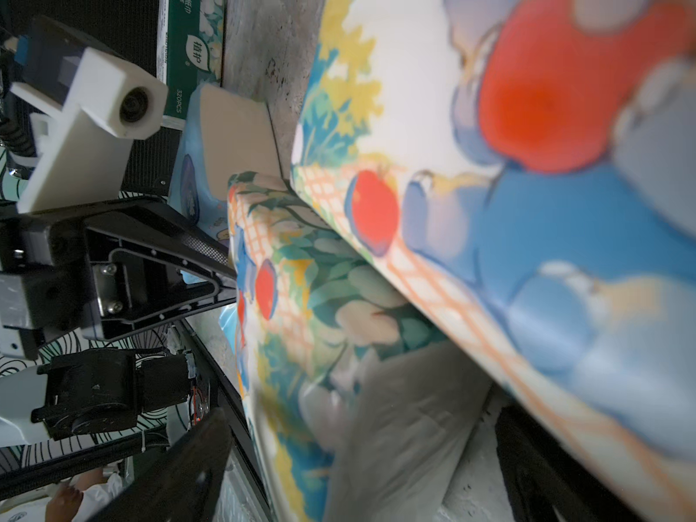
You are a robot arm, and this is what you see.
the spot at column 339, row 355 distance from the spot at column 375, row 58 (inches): 2
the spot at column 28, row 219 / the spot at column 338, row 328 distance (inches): 7
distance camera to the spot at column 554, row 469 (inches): 3
